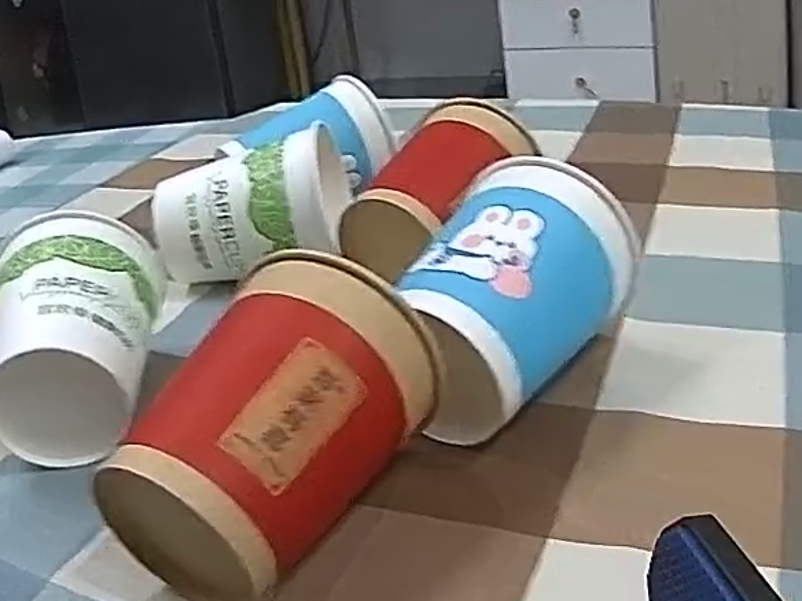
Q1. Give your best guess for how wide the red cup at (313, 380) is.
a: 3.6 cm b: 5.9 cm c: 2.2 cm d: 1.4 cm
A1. b: 5.9 cm

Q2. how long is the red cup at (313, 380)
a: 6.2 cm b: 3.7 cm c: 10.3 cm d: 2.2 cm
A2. c: 10.3 cm

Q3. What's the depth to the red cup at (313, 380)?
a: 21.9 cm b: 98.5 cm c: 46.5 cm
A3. a: 21.9 cm

